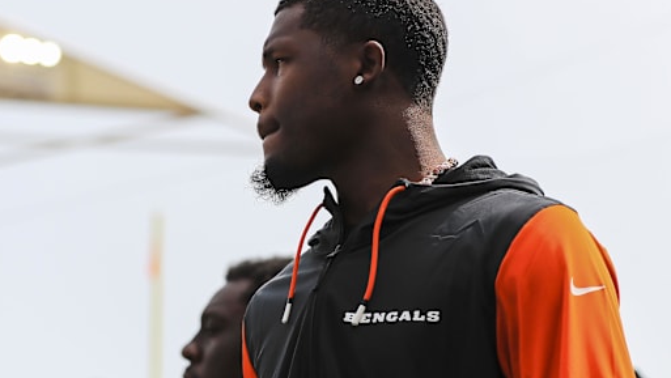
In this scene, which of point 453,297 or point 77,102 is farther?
point 77,102

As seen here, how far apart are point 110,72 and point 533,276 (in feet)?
82.8

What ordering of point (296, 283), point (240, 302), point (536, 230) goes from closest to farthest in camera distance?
point (536, 230)
point (296, 283)
point (240, 302)

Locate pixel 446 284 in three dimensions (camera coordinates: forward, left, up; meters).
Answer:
(2.19, -0.16, -0.14)

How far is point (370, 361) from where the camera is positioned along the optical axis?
2.21m

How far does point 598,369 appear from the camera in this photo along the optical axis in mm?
2046

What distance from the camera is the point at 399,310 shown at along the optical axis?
2215mm

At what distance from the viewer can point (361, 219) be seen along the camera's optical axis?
2.44 meters

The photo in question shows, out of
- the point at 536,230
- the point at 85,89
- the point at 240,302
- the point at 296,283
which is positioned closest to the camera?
the point at 536,230

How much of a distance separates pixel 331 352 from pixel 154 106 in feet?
82.9

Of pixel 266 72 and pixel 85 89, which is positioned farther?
pixel 85 89

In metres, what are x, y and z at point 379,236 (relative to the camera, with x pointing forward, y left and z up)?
(2.33, -0.07, -0.07)

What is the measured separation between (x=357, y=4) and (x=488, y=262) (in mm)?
523

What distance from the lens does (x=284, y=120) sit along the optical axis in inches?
94.7

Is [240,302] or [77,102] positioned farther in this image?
[77,102]

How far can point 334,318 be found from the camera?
228 centimetres

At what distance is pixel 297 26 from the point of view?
2464mm

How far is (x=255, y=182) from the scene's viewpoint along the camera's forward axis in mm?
2541

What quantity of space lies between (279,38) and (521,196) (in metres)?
0.50

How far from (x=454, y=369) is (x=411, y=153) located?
0.42 meters

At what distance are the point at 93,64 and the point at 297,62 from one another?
977 inches

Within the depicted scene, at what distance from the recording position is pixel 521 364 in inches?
82.5

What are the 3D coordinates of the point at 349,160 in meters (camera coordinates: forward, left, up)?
(2.44, -0.02, 0.05)
